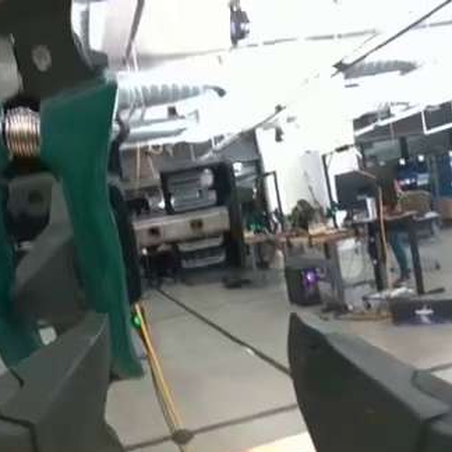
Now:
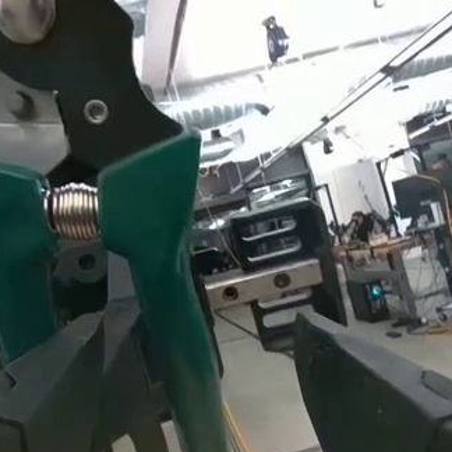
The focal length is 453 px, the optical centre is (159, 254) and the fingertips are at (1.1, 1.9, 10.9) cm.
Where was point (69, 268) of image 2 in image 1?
[19, 203]
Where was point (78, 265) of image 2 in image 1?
[27, 200]
